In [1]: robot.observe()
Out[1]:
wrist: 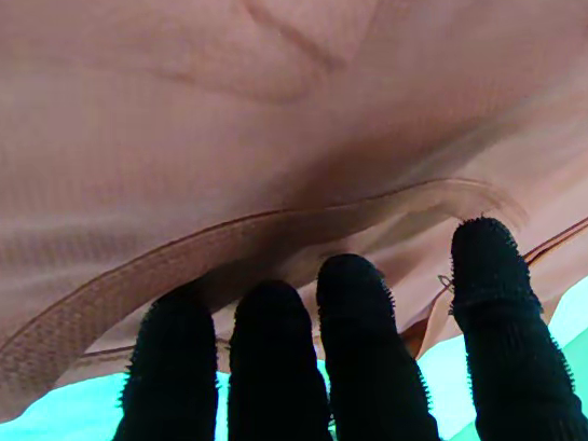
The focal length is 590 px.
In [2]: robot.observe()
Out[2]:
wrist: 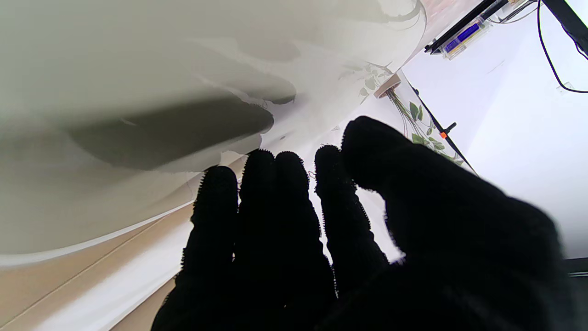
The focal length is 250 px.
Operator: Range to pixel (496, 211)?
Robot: 5 centimetres
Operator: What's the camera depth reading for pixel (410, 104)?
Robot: 117 centimetres
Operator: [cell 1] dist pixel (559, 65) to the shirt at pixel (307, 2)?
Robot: 7 centimetres
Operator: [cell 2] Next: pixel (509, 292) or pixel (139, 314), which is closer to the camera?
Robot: pixel (509, 292)
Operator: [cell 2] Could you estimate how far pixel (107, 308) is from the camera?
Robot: 33 centimetres
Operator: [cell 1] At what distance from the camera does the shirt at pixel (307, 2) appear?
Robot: 8 centimetres
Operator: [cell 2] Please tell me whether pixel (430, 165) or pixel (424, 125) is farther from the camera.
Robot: pixel (424, 125)
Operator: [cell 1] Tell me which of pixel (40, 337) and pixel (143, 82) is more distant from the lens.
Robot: pixel (40, 337)
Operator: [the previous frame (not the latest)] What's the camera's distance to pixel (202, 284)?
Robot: 13 centimetres
